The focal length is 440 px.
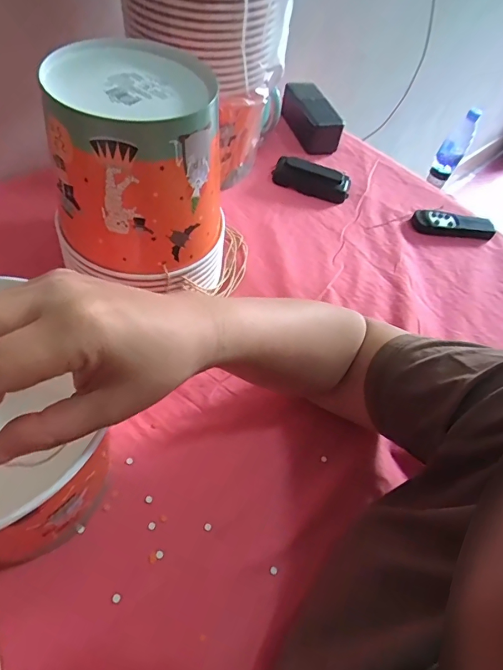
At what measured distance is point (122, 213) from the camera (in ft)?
1.118

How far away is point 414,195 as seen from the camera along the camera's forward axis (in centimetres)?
64.0

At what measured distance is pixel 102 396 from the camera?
0.191m

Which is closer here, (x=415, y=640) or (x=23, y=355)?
(x=23, y=355)

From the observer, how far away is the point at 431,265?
0.566 m

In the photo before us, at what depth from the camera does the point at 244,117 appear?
1.639ft

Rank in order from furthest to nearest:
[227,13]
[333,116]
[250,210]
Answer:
1. [333,116]
2. [250,210]
3. [227,13]

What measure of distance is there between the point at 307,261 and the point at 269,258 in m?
0.046

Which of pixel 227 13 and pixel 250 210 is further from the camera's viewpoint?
pixel 250 210

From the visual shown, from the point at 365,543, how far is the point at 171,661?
150mm

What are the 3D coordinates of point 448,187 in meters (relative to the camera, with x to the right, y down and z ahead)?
(1.086, -0.814, 2.397)

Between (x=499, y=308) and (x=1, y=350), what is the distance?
553mm

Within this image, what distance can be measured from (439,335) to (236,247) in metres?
0.256

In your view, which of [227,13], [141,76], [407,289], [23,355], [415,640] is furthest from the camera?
[407,289]

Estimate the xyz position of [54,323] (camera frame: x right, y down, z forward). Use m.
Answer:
(-0.076, -0.005, 0.168)

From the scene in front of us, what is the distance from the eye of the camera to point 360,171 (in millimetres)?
672

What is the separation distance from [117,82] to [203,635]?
41.1 centimetres

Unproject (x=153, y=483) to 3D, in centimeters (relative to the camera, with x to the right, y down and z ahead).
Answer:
(-7.9, 11.9, 34.9)

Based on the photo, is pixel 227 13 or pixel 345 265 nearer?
pixel 227 13

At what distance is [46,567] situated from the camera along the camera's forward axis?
0.985 ft

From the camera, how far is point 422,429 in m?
0.297

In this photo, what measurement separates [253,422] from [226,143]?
0.340 metres

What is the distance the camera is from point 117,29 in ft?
1.519
